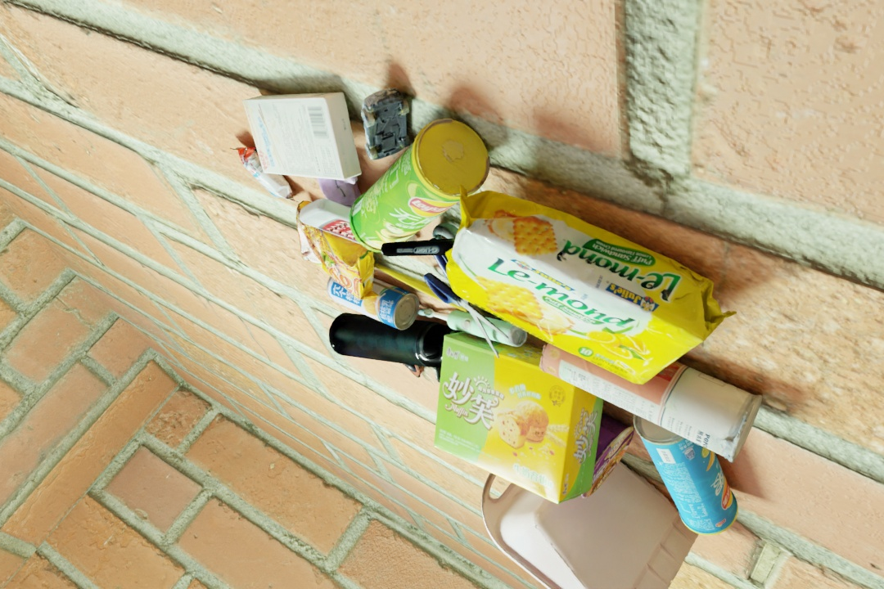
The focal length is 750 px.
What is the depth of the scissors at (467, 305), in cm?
87.1
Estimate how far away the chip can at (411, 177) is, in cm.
74.2
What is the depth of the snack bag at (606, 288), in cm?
67.8
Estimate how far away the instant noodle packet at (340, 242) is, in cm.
99.4
